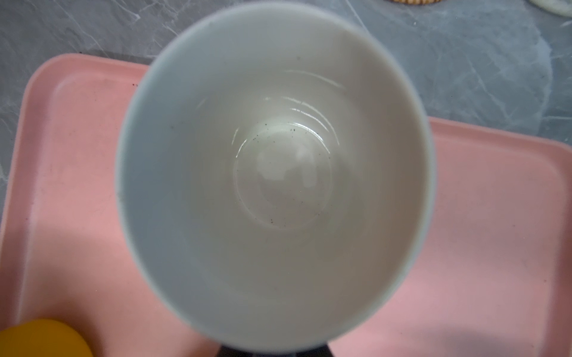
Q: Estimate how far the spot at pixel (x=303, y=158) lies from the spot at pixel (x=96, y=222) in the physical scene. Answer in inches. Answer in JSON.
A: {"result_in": 6.1}
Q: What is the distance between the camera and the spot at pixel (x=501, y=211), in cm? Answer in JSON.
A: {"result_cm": 13.6}
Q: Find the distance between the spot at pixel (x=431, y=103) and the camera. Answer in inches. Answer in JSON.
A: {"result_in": 5.6}
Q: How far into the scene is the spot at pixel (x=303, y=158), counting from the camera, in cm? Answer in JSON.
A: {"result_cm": 12.9}
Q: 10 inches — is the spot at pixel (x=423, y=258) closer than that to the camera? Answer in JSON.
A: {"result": true}
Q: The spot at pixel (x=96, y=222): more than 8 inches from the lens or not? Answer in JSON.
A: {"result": false}
